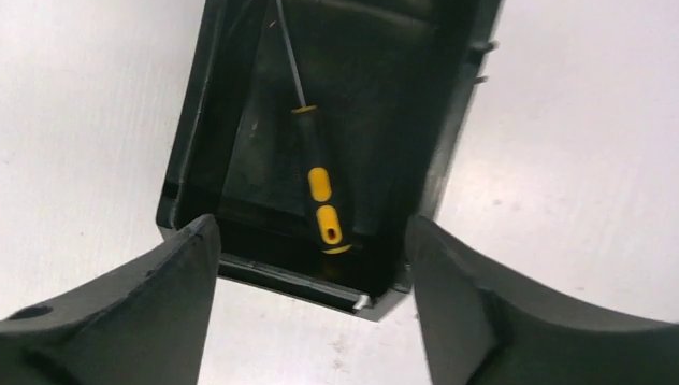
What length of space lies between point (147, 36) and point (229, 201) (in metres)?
0.11

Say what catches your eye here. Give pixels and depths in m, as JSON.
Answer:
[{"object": "screwdriver", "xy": [319, 183], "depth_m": 0.251}]

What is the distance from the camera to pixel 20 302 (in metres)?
0.29

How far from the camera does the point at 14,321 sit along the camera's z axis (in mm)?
69

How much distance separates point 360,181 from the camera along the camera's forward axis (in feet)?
0.91

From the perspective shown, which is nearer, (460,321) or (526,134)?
(460,321)

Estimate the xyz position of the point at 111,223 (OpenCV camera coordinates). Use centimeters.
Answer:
(-14.5, 1.9, 28.8)

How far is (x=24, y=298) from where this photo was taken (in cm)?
29.3

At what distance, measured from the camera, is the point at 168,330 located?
0.319 ft

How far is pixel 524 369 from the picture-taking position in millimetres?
69

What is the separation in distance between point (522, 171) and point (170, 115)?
21.5 cm

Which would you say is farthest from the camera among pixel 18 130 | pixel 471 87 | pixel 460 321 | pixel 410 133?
pixel 18 130

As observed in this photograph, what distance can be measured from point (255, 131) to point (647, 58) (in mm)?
227

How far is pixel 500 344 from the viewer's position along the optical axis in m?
0.08

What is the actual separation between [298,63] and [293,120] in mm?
36

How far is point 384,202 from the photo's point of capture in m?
0.28

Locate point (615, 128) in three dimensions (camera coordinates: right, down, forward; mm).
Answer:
(158, -37, 271)

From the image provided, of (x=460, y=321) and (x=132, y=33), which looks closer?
(x=460, y=321)
